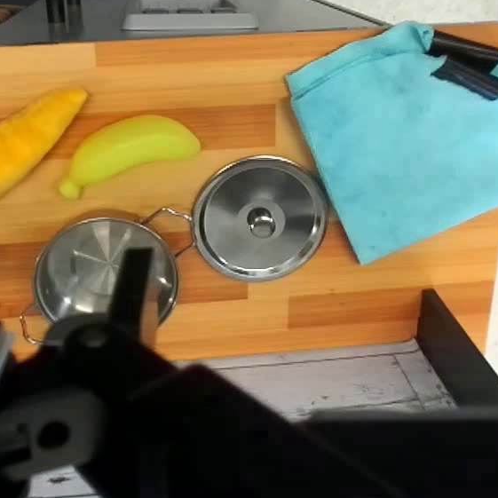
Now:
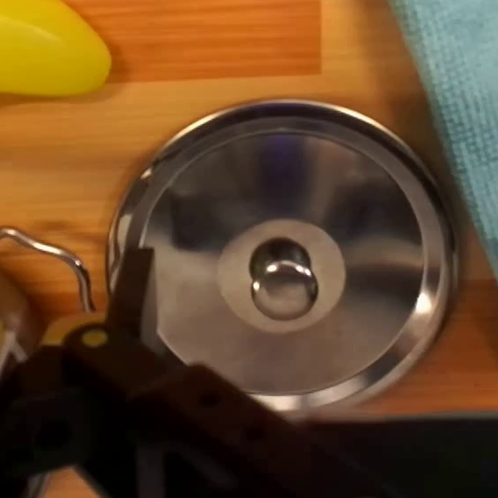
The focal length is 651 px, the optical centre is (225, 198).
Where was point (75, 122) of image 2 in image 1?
[182, 165]
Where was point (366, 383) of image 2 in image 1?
[294, 262]
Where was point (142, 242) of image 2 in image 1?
[206, 210]
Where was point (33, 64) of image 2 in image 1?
[175, 149]
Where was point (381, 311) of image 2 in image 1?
[298, 234]
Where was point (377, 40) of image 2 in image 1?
[296, 134]
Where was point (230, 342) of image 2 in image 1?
[241, 248]
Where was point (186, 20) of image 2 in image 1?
[226, 128]
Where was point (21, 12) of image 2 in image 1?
[172, 133]
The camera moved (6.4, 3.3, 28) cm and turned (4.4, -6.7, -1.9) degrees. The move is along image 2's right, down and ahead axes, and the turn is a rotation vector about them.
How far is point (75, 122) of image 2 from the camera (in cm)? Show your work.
Same point in image 1: (182, 165)
Lens distortion: small
Corrected for the turn = (182, 165) rotated by (-4.4, 6.7, 1.9) degrees = (259, 215)
Shift in x = 259 - 75 = 184 px
Pixels from centre = 259 - 225 = 34 px
Depth = (focal length × move right - pixels from centre × move ahead) / shift = (651 × 6.4 - 34 × 28) / 184 = (4166.4 - 952) / 184 = 3214.4 / 184 = 17.5 cm
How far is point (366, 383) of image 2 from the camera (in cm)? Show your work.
Same point in image 1: (294, 262)
Lens distortion: small
Corrected for the turn = (294, 262) rotated by (-4.4, 6.7, 1.9) degrees = (370, 318)
Shift in y = 318 - 383 = -65 px
Pixels from centre = 318 - 198 = 120 px
Depth = (focal length × move down - pixels from centre × move ahead) / shift = (651 × 3.3 - 120 × 28) / (-65) = (2148.3 - 3360) / (-65) = -1211.7 / (-65) = 18.6 cm
